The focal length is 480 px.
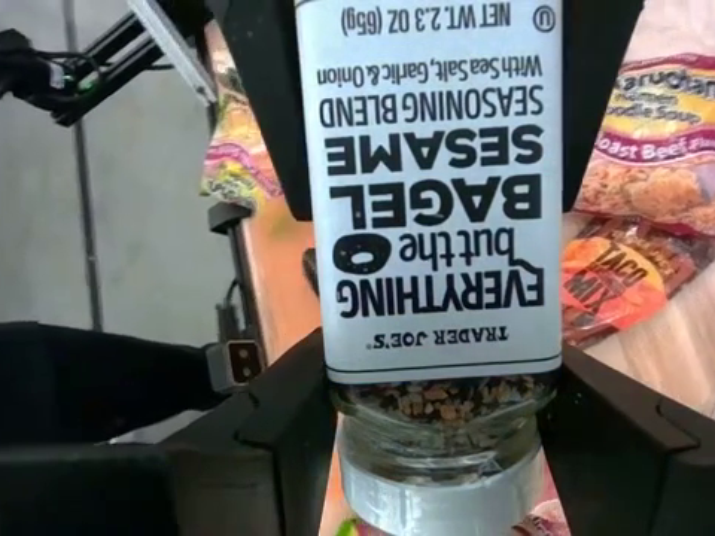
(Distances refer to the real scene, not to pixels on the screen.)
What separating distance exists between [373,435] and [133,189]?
6.901ft

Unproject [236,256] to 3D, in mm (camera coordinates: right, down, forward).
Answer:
(-132, -12, 539)

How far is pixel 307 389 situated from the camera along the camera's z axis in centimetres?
7.6

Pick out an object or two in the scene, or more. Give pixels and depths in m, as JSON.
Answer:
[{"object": "label", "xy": [429, 246], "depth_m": 0.082}]

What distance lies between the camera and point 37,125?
2383mm

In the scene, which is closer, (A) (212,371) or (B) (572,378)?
(B) (572,378)

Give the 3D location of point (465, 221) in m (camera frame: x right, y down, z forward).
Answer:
(0.018, -0.008, 0.081)

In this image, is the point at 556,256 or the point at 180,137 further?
the point at 180,137

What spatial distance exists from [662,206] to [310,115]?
12.04 inches

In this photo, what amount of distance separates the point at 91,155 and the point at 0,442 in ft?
6.04

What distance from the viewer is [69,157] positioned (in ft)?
7.29

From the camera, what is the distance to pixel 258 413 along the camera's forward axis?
6.8 centimetres

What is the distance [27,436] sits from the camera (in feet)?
2.03

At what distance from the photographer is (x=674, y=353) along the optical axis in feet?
1.05

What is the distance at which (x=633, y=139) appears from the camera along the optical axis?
304 millimetres

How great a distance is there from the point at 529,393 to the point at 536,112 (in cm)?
4.9

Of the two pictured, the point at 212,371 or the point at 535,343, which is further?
the point at 212,371

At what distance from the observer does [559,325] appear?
0.08 metres
